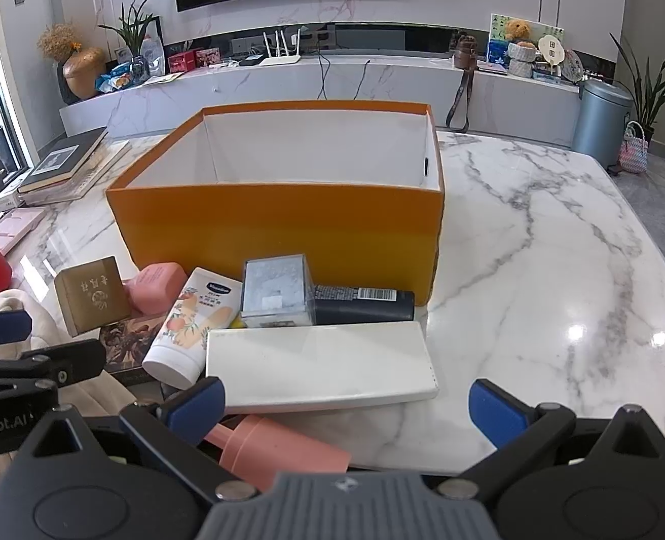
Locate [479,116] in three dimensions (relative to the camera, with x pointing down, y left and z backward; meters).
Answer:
(-0.734, -0.684, -1.598)

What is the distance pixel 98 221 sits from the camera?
48.3 centimetres

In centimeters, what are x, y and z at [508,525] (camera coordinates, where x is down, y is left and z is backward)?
(3.8, -2.6, -4.3)

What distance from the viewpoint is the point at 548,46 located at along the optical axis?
4.601 feet

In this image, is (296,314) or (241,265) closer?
(296,314)

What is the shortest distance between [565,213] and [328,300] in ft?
1.146

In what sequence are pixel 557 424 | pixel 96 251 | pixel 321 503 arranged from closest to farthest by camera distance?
pixel 321 503 < pixel 557 424 < pixel 96 251

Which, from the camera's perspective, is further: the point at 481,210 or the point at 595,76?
the point at 595,76

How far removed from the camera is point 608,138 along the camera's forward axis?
1272 millimetres

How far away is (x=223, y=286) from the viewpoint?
1.028ft

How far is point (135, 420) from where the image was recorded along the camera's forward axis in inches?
3.00

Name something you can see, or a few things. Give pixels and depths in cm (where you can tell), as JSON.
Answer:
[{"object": "pink case", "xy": [154, 287], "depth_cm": 30.2}, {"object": "lotion tube", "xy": [192, 328], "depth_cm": 26.3}, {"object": "gold box", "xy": [92, 296], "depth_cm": 28.0}, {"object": "dark bottle", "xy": [362, 305], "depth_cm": 28.8}, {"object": "clear cube box", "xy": [276, 292]}, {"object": "flat white box", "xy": [319, 360], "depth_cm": 24.1}]

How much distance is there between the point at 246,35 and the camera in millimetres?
1748

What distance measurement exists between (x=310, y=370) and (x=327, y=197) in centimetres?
12.0

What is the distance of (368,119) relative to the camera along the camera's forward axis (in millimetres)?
425

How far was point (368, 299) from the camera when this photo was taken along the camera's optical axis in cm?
29.2

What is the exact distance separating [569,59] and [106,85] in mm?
2594

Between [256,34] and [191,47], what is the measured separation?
0.424m
